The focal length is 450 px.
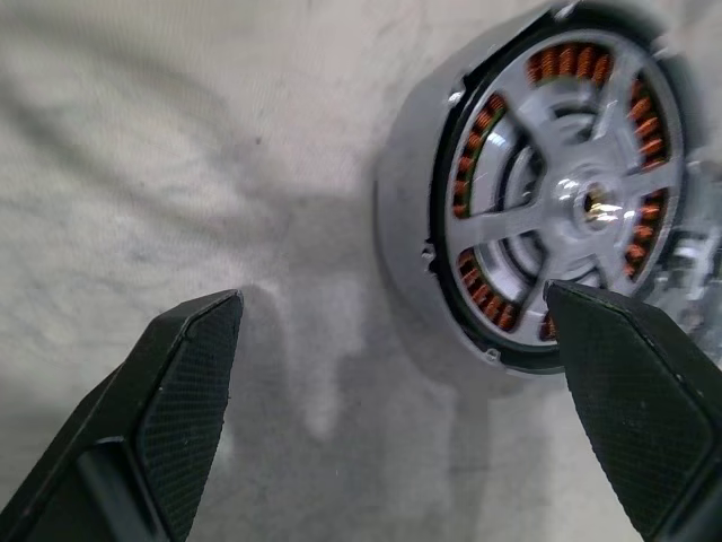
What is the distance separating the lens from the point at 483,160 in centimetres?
10.8

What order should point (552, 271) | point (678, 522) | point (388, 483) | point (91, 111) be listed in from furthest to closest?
point (388, 483), point (552, 271), point (91, 111), point (678, 522)

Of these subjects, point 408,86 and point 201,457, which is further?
point 408,86

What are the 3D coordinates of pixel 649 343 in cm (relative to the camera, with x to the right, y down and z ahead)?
(4.5, 1.1, 6.8)

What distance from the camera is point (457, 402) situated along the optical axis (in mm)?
148

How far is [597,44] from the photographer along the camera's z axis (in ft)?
0.36

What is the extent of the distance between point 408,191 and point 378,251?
23 mm

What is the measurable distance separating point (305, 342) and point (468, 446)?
0.247ft

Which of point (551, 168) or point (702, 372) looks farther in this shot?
point (551, 168)

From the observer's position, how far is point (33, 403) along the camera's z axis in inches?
3.85

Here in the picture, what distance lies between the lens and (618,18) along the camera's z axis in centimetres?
10.8

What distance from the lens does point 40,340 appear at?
0.10 meters

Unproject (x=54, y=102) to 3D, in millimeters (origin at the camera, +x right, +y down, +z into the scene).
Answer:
(-63, -35, 91)

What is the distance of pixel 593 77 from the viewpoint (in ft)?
0.37

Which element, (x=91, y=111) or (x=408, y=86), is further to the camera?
(x=408, y=86)

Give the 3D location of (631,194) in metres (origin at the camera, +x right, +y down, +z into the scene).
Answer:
(0.077, -0.021, 0.124)

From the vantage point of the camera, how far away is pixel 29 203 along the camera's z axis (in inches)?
3.64

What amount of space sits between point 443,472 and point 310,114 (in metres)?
0.12

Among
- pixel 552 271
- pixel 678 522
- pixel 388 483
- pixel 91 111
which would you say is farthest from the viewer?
pixel 388 483

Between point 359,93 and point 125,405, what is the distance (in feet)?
0.30

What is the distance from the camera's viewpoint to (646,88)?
11.9 cm

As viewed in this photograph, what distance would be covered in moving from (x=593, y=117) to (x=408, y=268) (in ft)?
0.21

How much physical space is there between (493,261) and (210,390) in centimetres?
7.5
